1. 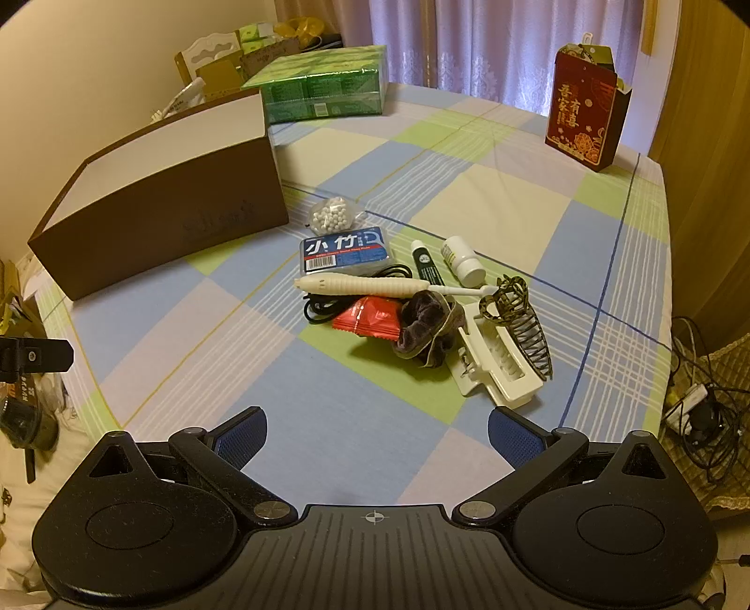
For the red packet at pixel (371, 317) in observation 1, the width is four centimetres.
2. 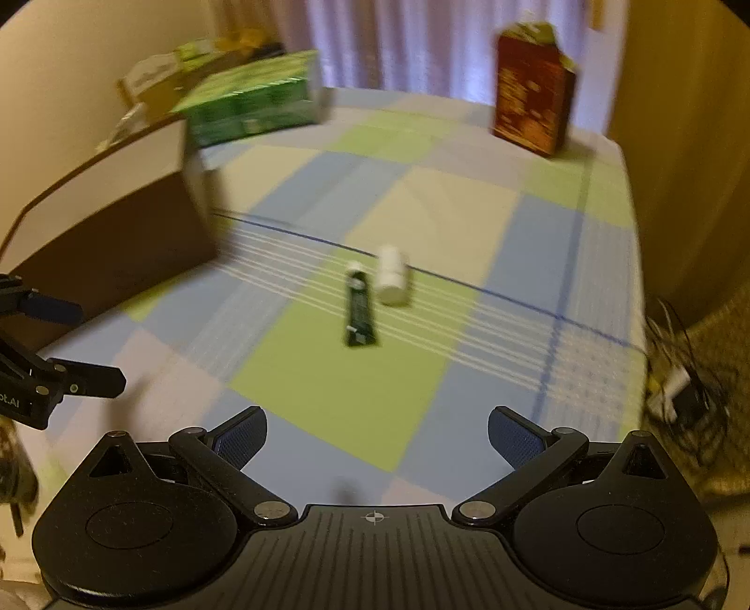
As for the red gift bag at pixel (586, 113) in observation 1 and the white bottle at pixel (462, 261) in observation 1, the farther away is the red gift bag.
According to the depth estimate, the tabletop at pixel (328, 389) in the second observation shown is twenty-six centimetres from the camera.
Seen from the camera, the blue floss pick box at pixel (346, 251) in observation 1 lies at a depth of thirty-two centimetres.
